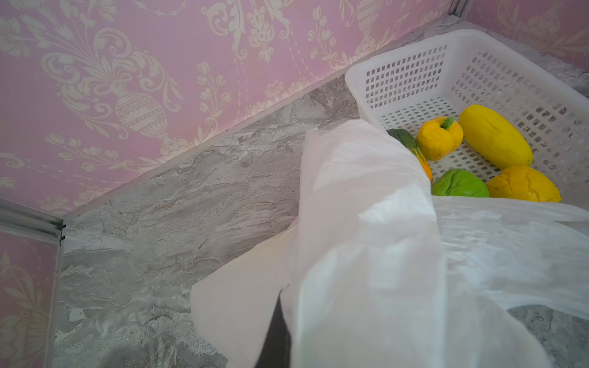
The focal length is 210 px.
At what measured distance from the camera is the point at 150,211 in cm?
43.8

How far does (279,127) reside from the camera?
492 mm

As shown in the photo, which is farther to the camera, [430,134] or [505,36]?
[505,36]

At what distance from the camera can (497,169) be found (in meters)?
0.35

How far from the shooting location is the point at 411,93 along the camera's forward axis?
17.04 inches

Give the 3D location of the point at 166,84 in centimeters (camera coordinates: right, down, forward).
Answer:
(-24.4, -17.4, 40.1)

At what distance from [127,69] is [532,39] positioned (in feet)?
3.01

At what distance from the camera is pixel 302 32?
0.46 meters

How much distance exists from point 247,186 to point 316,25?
364mm

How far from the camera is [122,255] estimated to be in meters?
0.40

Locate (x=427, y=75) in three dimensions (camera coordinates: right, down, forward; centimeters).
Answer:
(27.6, -19.9, 42.1)

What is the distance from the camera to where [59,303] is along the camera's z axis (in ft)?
1.23

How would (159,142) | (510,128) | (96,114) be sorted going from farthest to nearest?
1. (159,142)
2. (96,114)
3. (510,128)

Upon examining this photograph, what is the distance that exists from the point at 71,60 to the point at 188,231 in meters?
0.31

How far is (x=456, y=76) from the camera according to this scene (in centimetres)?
42.0

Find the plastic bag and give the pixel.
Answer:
(367,254)

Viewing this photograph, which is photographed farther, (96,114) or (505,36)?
(505,36)

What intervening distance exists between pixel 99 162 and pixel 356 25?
657mm
